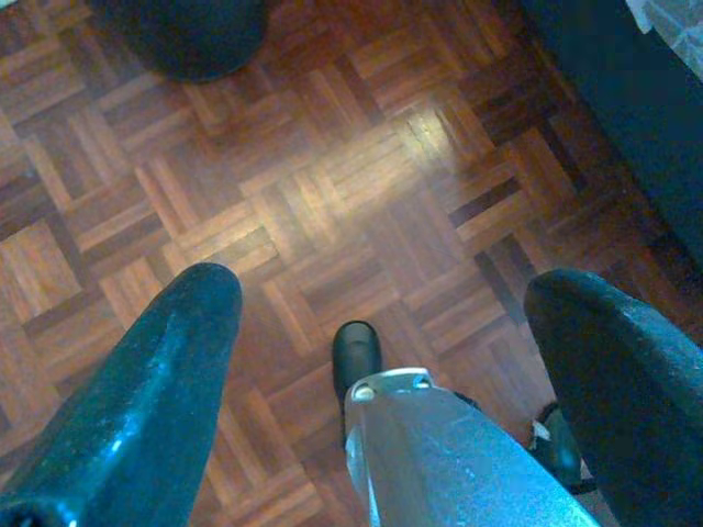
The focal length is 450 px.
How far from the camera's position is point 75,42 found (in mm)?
689

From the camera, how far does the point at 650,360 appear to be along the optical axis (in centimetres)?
6.6

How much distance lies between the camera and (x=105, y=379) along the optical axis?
0.202ft

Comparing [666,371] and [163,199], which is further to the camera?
[163,199]

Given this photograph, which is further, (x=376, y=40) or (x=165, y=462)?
(x=376, y=40)

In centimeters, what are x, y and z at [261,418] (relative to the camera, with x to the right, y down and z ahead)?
(-13.0, 22.5, 64.4)

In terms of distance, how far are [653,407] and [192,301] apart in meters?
0.076

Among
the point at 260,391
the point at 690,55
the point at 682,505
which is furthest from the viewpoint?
the point at 260,391

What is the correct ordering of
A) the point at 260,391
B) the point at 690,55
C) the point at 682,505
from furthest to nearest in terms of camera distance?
the point at 260,391 > the point at 690,55 > the point at 682,505

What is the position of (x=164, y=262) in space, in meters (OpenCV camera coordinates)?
(-0.279, -0.002, 0.660)

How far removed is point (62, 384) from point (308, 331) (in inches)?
14.35

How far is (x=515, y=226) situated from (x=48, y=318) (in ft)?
2.334

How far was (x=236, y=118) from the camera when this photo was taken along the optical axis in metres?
0.679

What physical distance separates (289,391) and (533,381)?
0.361 metres

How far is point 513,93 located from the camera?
27.37 inches

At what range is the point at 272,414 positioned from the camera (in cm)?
64.5

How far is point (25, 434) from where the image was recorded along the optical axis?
2.088ft

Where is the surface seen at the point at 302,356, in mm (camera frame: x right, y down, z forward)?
(-72, 135, 652)

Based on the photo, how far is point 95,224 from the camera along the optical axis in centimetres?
66.4

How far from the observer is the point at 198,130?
2.222 feet

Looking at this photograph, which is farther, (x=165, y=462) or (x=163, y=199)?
(x=163, y=199)

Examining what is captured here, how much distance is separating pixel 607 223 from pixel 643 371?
716mm
